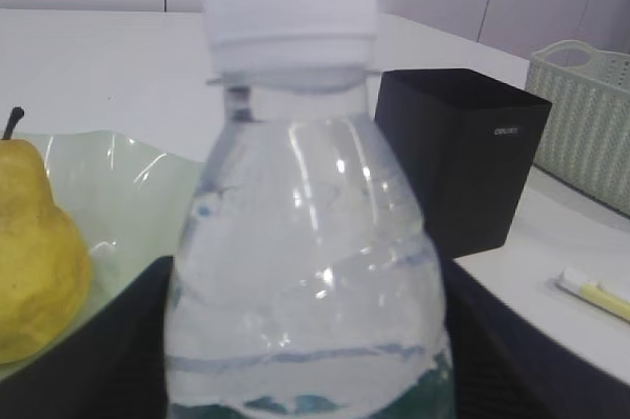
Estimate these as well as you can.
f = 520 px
How far would my fingertips travel in a straight line to get to the green basket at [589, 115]? 39.9 centimeters
Before grasping the plate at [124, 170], should you move the gripper right? Return a boolean. False
Are my finger tips less than 7.7 centimeters off from the pear? Return a boolean. False
How much approach distance remains between the fingertips and the plate? 17.9 centimeters
Estimate the straight-line distance from the gripper tips to the black pen holder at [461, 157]. 20.1 centimeters
